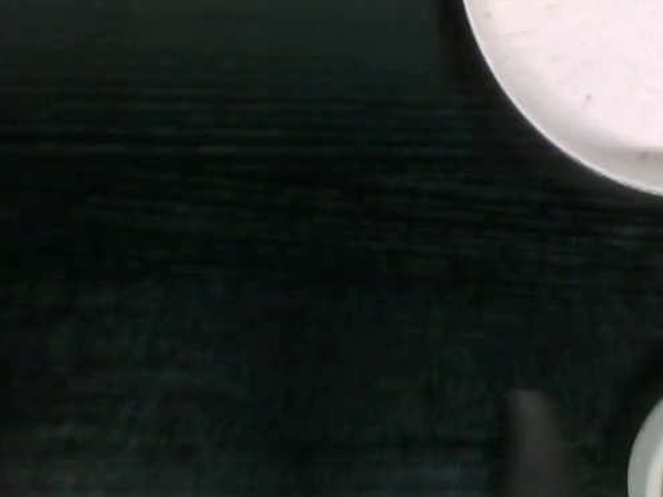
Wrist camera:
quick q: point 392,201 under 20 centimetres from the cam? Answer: No
